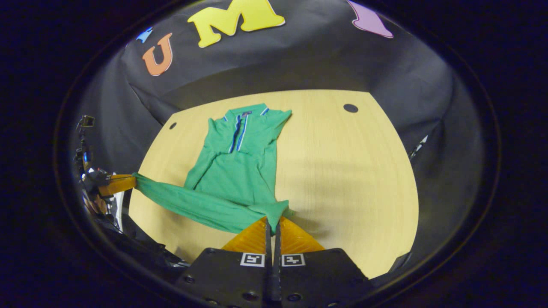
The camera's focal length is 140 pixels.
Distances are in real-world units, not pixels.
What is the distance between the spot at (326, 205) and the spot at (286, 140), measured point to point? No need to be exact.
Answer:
8 in
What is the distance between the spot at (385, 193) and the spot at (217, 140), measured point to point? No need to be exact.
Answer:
19 in
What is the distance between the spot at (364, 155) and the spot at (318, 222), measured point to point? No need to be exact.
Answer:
8 in
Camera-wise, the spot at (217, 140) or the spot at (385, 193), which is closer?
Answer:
the spot at (385, 193)
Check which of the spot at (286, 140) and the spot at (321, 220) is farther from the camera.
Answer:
the spot at (286, 140)
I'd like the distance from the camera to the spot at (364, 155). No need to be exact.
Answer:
11 in
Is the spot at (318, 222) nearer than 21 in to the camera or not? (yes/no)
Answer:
yes
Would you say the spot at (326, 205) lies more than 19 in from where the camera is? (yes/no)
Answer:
no
